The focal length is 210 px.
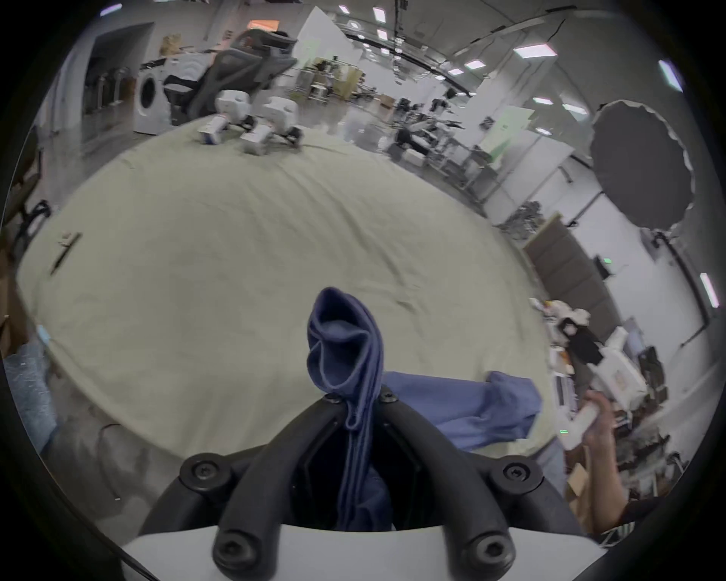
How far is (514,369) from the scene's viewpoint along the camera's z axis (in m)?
0.428

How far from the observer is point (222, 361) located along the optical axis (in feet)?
0.627

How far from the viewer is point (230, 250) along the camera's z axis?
269mm

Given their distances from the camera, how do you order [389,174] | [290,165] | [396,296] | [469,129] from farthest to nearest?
1. [469,129]
2. [389,174]
3. [290,165]
4. [396,296]

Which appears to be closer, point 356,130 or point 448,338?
point 448,338

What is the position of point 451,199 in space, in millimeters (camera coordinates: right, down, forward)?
(427, -448, 925)

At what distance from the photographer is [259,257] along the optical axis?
28.7 cm

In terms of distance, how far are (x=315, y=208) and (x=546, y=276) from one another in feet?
4.191

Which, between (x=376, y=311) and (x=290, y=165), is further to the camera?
(x=290, y=165)

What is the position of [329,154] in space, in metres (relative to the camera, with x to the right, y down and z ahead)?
(-0.116, -0.462, 0.623)

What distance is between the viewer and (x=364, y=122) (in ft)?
11.977

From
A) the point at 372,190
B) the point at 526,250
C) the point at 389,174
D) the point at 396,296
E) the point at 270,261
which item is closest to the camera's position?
the point at 270,261

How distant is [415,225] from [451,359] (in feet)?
1.235

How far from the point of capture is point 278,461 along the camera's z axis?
0.158ft

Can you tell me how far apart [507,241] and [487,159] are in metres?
3.001

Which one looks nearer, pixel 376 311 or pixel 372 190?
pixel 376 311

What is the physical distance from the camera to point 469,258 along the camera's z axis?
61.4 cm

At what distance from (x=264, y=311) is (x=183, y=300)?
0.353 feet

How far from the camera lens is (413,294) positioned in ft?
1.297

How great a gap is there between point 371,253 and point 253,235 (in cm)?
21.3

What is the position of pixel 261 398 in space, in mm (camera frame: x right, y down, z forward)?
(-107, 112, 191)

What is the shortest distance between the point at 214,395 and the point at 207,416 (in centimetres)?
2.4

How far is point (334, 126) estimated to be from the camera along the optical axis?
106.73 inches
